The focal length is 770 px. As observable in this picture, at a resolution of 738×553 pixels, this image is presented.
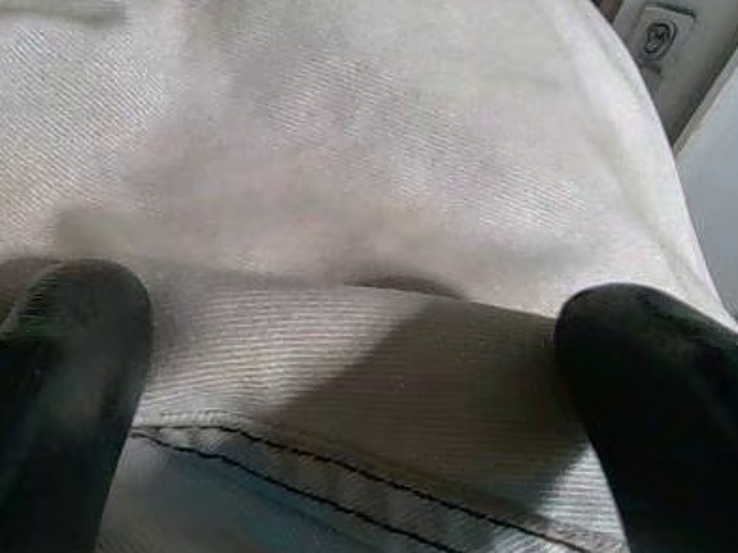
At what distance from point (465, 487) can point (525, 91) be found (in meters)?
0.077

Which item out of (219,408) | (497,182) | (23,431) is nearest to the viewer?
(23,431)

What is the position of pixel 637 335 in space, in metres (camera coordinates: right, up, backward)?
(0.029, -0.006, -0.088)

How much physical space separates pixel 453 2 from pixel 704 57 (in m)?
0.159

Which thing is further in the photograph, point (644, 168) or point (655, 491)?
point (644, 168)

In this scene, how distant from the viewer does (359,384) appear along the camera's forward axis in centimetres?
10.1

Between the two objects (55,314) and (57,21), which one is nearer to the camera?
(55,314)

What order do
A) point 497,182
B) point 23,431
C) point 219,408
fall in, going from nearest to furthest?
point 23,431 < point 219,408 < point 497,182

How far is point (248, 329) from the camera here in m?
0.099

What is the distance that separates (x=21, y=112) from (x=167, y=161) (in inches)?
0.91

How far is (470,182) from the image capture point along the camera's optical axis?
13.3 cm

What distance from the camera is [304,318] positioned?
101 mm

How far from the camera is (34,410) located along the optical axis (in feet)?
0.215

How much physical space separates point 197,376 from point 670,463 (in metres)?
0.055

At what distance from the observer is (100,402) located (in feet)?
0.266

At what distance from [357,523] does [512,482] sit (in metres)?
0.020

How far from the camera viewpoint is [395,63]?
5.25 inches

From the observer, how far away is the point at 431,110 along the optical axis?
134 millimetres

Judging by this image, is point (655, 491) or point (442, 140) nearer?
point (655, 491)

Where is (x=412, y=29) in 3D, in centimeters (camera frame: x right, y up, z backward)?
(0.8, 4.4, -13.6)

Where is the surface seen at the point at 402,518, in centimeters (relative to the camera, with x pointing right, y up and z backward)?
(0.4, -3.0, -9.8)

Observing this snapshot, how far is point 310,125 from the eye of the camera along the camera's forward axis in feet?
0.419
